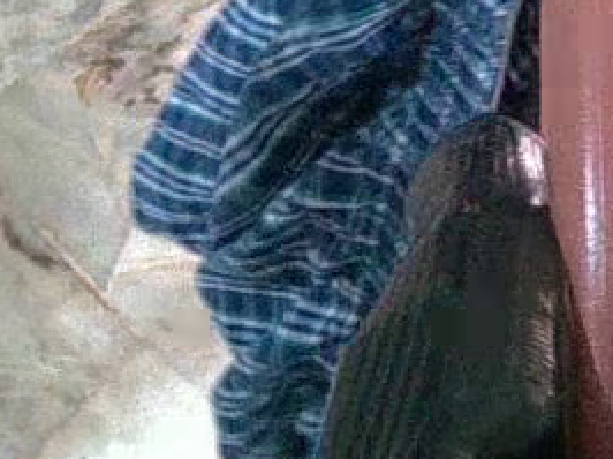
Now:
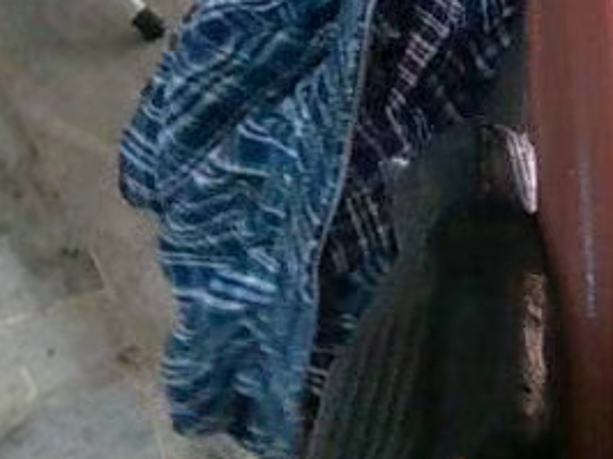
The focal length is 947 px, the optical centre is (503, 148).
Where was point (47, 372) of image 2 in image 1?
out of view
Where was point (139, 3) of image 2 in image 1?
out of view
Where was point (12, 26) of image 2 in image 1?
out of view
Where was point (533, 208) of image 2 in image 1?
on the gripper
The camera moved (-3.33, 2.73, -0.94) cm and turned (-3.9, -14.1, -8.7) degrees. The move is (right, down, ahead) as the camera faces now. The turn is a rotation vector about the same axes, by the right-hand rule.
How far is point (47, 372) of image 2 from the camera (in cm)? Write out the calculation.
In image 1: out of view, so can't triangulate
Depth: about 78.2 cm
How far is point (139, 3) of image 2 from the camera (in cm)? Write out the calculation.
In image 1: out of view, so can't triangulate
Depth: about 100.6 cm
